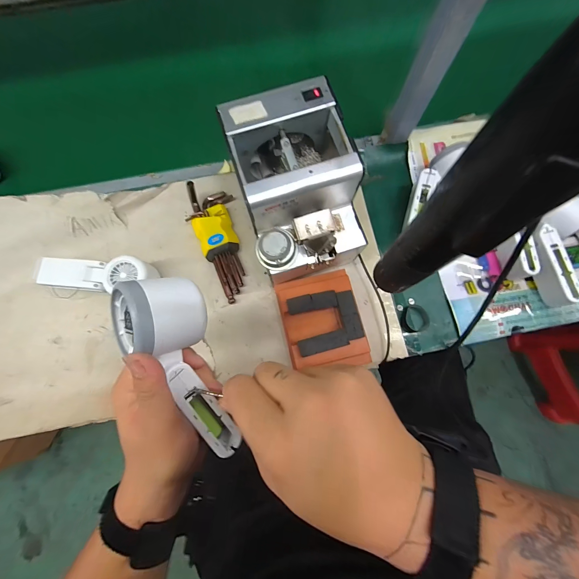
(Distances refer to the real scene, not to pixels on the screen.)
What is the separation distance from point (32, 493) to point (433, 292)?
1623 mm

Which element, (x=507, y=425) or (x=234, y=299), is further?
(x=507, y=425)

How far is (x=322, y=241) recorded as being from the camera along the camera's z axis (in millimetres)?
319

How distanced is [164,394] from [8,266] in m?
0.399

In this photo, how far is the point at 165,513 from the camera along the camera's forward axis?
0.752ft

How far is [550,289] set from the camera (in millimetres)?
380

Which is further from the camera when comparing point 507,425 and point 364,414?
point 507,425

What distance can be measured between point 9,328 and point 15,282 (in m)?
0.068

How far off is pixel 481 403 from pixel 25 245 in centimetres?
148.2

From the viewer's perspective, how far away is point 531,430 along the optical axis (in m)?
1.114

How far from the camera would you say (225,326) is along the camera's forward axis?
1.279ft

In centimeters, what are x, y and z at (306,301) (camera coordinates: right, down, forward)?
(2.2, 1.5, 34.9)

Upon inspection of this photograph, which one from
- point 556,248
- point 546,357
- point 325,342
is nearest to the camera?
point 325,342

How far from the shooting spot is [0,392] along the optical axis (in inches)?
14.57

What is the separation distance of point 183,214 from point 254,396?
35.0 centimetres

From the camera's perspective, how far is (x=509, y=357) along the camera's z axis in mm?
1143

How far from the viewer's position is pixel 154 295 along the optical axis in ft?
0.622

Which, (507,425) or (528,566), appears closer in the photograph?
(528,566)

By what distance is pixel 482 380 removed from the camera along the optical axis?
44.62 inches

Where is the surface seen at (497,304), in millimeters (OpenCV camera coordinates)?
(297, 22, 395)

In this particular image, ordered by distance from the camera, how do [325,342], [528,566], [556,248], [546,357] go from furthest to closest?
[546,357] > [556,248] > [325,342] > [528,566]

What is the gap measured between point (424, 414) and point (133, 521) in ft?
1.417

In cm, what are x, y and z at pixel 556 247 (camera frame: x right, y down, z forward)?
(36.0, -5.7, 37.3)
